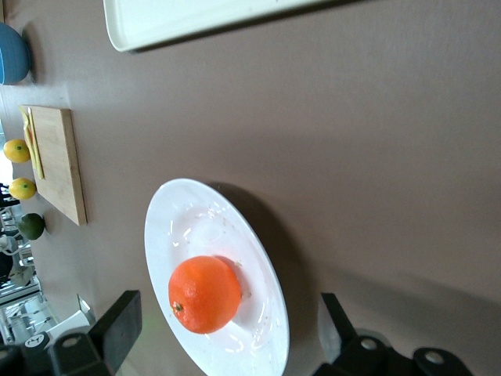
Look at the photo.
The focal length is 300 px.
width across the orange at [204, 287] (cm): 6.8
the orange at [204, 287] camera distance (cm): 27.5
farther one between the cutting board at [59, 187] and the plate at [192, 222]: cutting board
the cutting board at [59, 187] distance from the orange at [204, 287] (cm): 57.5
